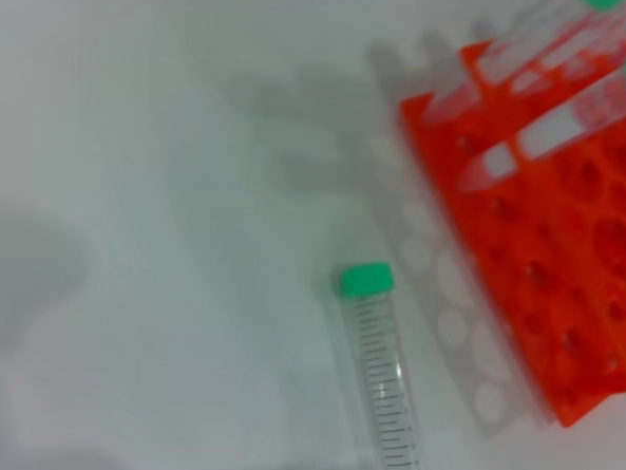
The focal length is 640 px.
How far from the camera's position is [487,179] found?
0.961ft

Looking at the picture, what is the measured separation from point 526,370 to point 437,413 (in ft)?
0.187

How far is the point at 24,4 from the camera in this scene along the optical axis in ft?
0.821

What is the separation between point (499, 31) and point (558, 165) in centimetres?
12.3

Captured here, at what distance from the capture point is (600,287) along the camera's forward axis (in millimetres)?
265

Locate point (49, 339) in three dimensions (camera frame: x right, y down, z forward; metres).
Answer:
(-0.090, 0.036, 0.217)

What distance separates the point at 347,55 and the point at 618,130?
131 mm

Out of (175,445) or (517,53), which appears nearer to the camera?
(175,445)

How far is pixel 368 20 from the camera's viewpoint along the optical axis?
0.330 metres

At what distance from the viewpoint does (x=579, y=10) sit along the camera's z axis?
23.2 cm

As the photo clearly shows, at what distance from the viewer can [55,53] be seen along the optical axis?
250 mm

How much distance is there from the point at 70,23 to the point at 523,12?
0.852 ft

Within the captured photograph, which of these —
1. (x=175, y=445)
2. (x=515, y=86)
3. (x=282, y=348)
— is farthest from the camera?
(x=515, y=86)

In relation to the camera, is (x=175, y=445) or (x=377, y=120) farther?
(x=377, y=120)

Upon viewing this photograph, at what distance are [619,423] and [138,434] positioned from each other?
236 mm

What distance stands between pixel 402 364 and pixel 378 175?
0.092 meters

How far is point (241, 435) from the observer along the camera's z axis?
0.776ft

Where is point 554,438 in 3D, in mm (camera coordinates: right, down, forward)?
(112, 95, 302)

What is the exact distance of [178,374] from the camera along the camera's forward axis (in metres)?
0.233

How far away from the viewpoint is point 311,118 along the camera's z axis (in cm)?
29.6

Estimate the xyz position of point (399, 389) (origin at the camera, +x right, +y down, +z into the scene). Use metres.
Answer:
(0.034, 0.061, 0.254)

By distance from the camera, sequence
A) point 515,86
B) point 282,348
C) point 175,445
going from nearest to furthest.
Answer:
point 175,445, point 282,348, point 515,86

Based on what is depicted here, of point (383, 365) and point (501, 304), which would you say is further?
point (501, 304)
